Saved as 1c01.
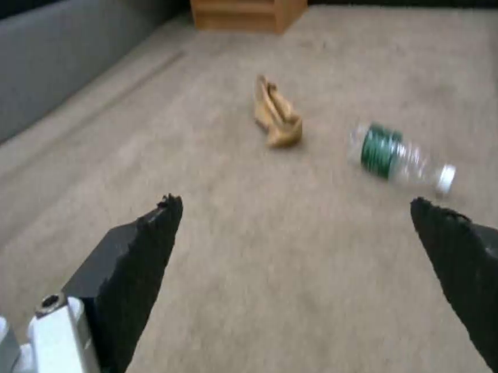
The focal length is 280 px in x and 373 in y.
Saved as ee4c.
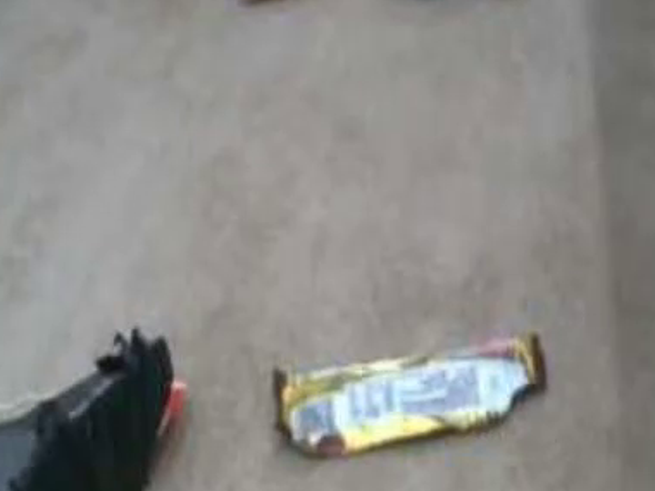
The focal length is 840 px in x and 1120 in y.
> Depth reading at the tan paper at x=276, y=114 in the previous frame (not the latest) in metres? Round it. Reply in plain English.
0.59 metres.
